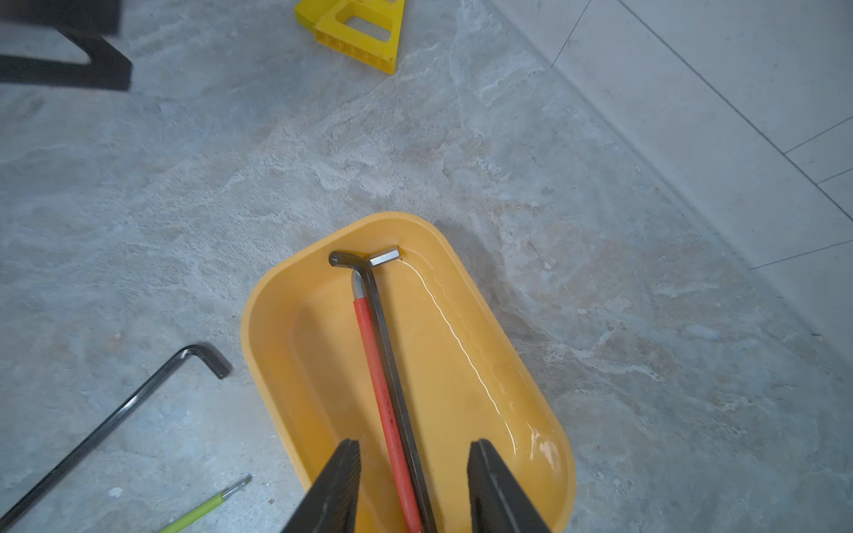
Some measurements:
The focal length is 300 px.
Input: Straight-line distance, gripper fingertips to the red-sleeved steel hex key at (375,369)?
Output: 0.169 m
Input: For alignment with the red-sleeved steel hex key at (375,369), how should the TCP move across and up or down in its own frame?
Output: 0.037 m to the left, 0.093 m down
